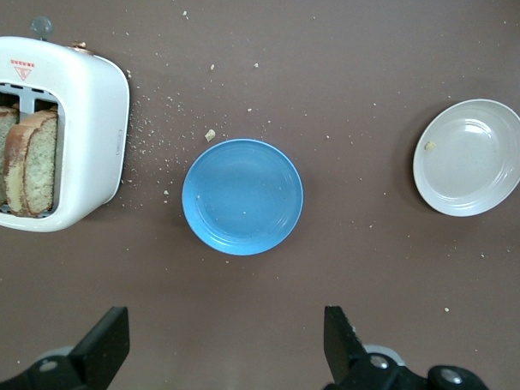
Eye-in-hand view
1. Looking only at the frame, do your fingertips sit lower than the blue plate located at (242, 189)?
yes
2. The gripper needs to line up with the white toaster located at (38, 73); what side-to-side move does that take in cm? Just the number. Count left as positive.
+21.8
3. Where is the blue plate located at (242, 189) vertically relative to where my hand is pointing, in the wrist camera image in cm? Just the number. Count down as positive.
-2.5
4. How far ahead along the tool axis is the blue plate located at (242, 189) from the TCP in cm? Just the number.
40.3
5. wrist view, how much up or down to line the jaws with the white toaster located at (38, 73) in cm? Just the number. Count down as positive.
-16.9
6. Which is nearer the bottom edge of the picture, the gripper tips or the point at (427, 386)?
the point at (427, 386)
